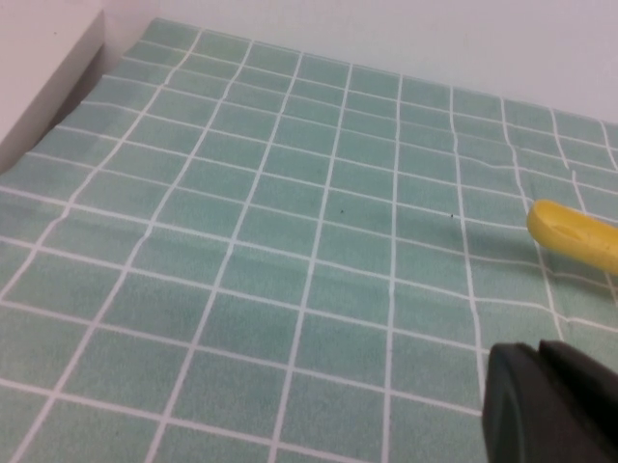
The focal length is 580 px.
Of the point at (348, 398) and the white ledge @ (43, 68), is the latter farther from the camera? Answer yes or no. Yes.
